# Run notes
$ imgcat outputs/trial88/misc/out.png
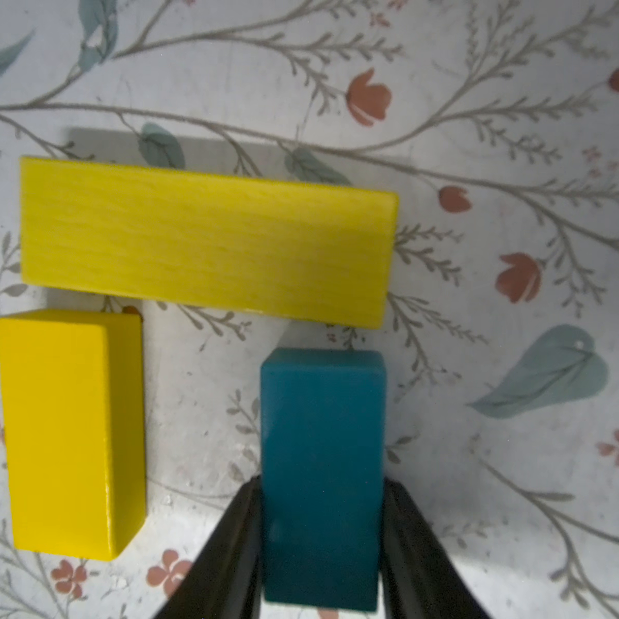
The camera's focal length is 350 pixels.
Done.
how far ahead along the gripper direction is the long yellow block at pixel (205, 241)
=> 1.4 centimeters
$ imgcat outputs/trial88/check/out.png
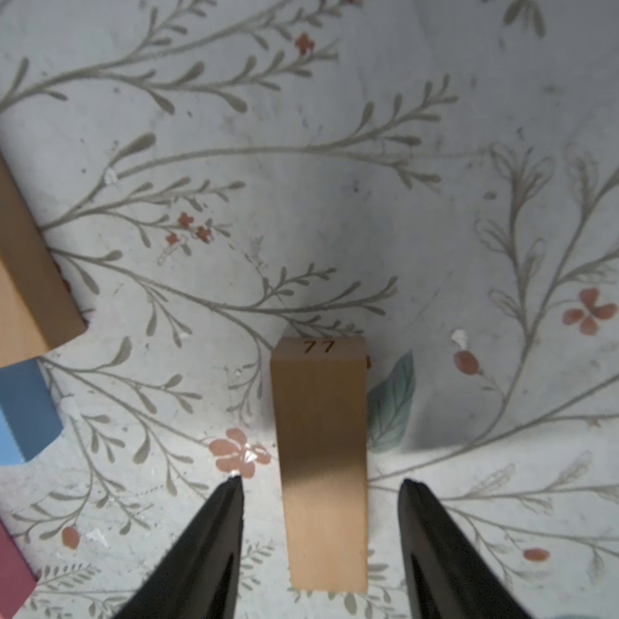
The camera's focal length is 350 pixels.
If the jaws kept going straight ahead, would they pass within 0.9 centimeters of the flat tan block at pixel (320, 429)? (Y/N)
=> N
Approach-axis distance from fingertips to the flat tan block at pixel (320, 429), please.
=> 0.6 centimeters
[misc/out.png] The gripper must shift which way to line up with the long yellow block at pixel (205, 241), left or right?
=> left
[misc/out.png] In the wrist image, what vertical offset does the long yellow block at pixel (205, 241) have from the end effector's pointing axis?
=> up by 6.4 centimeters
